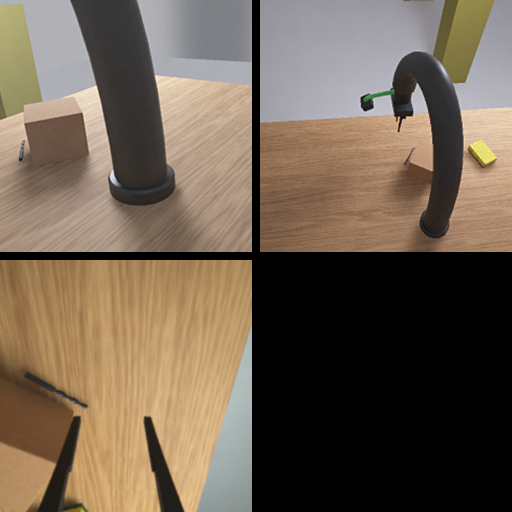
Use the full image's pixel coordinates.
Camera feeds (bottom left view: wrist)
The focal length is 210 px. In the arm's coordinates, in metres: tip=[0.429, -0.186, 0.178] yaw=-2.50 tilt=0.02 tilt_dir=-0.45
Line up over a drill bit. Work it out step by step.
Drill bit: at (53, 389)
Where the gripper would land: (113, 357)
Error right in the picture ≈ -0.068 m
Error up in the picture ≈ -0.039 m
Picture right, in the arm's axes = (cos(yaw), sin(yaw)) = (cos(-2.50), sin(-2.50)) = (-0.801, -0.598)
Picture up, in the arm's axes = (-sin(yaw), cos(yaw)) = (0.598, -0.801)
Move = error right × picture right + error up × picture up = -0.068 × (-0.801, -0.598) + (-0.039) × (0.598, -0.801) = (0.031, 0.072) m
Goal = tip + move = (0.429, -0.186) + (0.031, 0.072) = (0.460, -0.114) m
Length of the move = √(0.031² + 0.072²) = 0.078 m
Lined up before the move (within 0.02 m)? 0.078 ≥ 0.02, so no
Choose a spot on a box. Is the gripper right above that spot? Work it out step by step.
Box: at (1, 444)
Where the gripper would land: (113, 357)
Error right in the picture ≈ -0.096 m
Error up in the picture ≈ -0.050 m
Picture right, in the arm's axes = (cos(yaw), sin(yaw)) = (cos(-2.50), sin(-2.50)) = (-0.801, -0.598)
Picture up, in the arm's axes = (-sin(yaw), cos(yaw)) = (0.598, -0.801)
Move = error right × picture right + error up × picture up = -0.096 × (-0.801, -0.598) + (-0.050) × (0.598, -0.801) = (0.047, 0.097) m
Goal = tip + move = (0.429, -0.186) + (0.047, 0.097) = (0.476, -0.089) m
Length of the move = √(0.047² + 0.097²) = 0.108 m
Lined up (within 0.02 m)? 0.108 ≥ 0.02, so no
